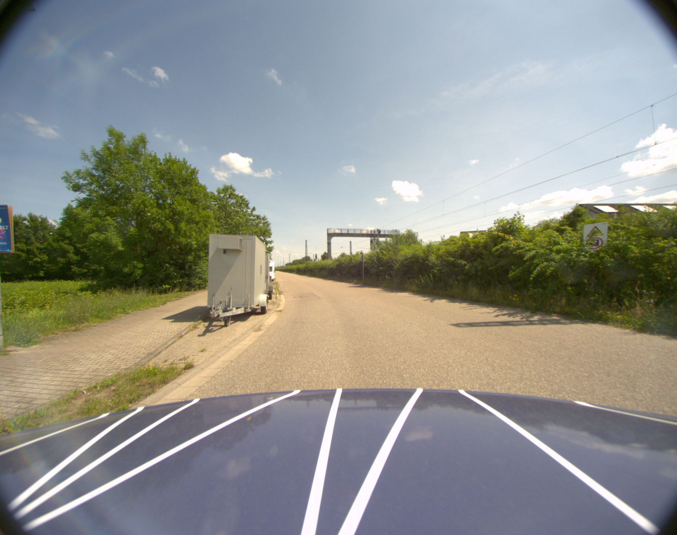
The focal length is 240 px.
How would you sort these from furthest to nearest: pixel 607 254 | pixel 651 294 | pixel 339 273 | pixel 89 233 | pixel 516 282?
1. pixel 339 273
2. pixel 89 233
3. pixel 516 282
4. pixel 607 254
5. pixel 651 294

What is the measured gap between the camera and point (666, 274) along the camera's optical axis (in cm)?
558

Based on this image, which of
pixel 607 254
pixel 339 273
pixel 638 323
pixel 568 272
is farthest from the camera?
pixel 339 273

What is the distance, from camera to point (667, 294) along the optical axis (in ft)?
17.9

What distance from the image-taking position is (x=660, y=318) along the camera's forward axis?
5171 mm

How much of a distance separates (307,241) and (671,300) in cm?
7552

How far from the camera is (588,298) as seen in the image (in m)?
6.66

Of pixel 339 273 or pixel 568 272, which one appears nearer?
pixel 568 272

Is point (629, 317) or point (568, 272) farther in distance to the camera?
point (568, 272)

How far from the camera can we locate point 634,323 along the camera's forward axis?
524 cm

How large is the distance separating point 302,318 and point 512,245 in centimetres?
764

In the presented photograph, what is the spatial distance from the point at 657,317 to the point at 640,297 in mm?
751

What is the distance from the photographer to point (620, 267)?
6056mm

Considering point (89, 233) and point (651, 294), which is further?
point (89, 233)

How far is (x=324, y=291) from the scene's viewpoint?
17.2 meters

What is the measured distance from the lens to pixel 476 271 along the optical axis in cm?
997

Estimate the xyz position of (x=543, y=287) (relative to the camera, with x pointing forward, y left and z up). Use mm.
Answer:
(7691, -6583, -562)

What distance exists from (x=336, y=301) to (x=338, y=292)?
13.9ft

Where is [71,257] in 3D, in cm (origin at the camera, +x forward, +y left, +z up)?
(2825, 3189, 146)

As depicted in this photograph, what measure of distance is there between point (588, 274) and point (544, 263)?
3.65ft

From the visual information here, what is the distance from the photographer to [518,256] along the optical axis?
8.75 m

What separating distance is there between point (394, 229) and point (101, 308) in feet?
157

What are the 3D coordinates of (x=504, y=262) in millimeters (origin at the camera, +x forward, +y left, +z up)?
(9261, -6415, 308)
